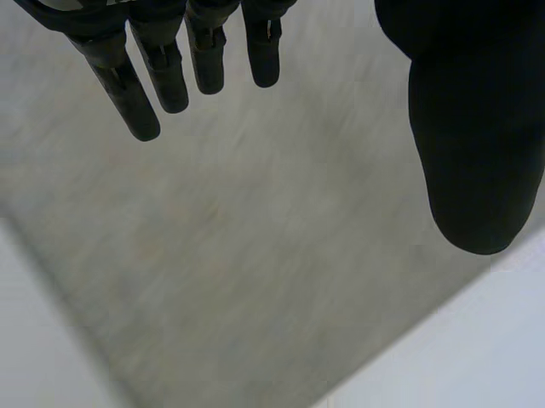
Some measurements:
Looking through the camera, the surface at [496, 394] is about 40cm away.
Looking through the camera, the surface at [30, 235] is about 59cm away.
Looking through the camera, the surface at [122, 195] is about 61cm away.
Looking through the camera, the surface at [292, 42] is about 65cm away.
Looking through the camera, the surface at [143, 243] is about 60cm away.
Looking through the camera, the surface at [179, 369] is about 60cm away.
